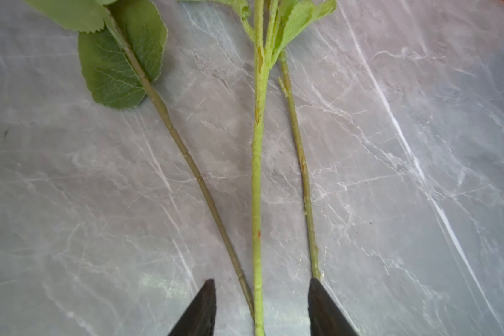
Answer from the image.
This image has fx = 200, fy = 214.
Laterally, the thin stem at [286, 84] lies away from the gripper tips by 2.2 cm right.
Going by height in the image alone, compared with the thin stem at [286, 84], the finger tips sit lower.
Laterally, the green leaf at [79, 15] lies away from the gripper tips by 11.8 cm left.
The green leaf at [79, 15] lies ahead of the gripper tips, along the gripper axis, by 10.1 cm.
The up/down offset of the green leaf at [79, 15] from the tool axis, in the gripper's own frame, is 11.7 cm up.
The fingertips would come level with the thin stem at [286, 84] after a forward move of 11.9 cm.
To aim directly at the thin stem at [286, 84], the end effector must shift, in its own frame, up.
